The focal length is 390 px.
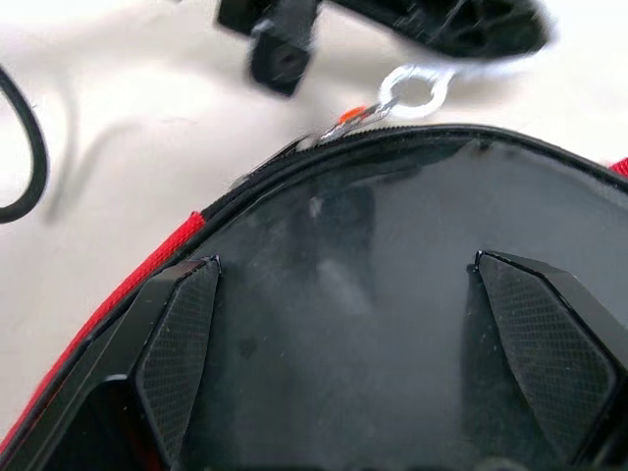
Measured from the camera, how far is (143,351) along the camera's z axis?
0.201 ft

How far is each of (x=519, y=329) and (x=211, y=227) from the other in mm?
78

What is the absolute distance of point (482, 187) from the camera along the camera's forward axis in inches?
4.52

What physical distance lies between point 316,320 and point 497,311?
0.140 feet

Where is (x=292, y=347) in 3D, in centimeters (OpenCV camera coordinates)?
(-0.4, 2.7, 9.2)

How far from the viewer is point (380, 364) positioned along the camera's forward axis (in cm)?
9.0

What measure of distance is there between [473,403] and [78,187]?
0.445 ft

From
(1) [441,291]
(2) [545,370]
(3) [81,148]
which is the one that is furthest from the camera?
(3) [81,148]

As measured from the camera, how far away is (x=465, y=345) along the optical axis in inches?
3.68

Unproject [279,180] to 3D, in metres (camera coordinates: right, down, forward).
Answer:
(-0.008, -0.016, 0.112)

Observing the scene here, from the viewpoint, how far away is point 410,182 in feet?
0.377

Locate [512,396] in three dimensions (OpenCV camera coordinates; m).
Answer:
(0.047, 0.037, 0.087)

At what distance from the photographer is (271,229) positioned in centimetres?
10.7

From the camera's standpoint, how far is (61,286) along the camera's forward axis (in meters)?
0.111

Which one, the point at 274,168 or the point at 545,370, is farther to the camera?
the point at 274,168

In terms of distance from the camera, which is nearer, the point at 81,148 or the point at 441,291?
the point at 441,291

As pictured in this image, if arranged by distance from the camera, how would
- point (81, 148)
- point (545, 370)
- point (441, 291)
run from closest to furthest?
1. point (545, 370)
2. point (441, 291)
3. point (81, 148)

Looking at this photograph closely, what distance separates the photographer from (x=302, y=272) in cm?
10.2

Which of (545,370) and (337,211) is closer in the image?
(545,370)

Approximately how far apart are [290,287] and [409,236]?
0.036 meters

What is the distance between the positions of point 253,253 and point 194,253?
0.62 inches

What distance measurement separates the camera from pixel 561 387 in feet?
0.222
